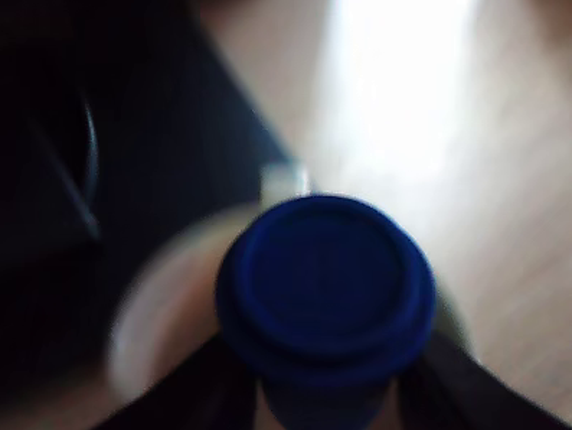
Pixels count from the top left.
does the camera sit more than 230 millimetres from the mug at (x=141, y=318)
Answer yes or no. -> no
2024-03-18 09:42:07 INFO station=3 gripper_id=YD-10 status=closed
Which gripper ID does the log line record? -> YD-10
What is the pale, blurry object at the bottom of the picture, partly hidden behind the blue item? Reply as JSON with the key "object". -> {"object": "mug"}
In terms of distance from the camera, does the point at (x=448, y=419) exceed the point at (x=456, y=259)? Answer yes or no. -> no
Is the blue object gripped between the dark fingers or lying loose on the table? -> The blue object is gripped between the dark fingers.
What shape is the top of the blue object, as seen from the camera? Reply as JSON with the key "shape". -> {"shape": "round"}
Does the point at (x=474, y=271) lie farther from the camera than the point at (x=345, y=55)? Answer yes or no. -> no
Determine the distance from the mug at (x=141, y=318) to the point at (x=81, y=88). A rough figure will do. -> 160 millimetres
